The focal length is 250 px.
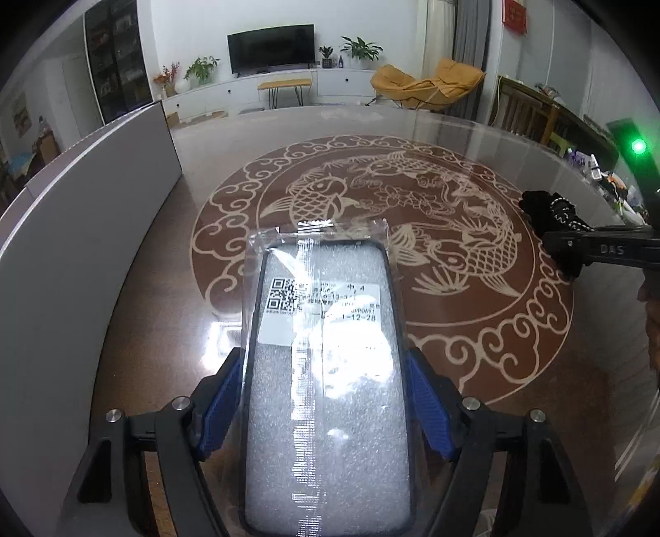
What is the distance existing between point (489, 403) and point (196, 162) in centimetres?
35.9

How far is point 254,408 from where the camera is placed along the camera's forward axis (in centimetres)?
9.0

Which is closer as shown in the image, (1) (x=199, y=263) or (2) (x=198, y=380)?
(2) (x=198, y=380)

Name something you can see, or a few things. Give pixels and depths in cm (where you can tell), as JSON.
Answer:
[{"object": "bagged phone case", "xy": [326, 384], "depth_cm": 9.6}, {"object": "counter", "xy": [550, 396]}, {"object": "grey panel", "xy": [83, 231]}]

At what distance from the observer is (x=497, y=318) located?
0.421ft

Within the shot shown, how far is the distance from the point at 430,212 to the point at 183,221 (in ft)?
0.670

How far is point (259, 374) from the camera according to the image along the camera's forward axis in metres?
0.099

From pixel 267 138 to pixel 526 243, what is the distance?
0.321 meters

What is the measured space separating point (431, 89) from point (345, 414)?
5.947 ft

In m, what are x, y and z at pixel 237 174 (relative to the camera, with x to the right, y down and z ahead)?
(-0.087, -0.112, 0.227)

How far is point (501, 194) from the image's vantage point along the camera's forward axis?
0.215 m

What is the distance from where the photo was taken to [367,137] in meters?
0.283

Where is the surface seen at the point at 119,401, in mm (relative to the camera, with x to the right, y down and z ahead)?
(-117, 65, 98)

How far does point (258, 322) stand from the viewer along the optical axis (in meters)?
0.113

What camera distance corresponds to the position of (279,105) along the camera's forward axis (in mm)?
1916

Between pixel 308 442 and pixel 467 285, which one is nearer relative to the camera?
pixel 308 442

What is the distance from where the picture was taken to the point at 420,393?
0.086 metres

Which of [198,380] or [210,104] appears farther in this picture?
[210,104]
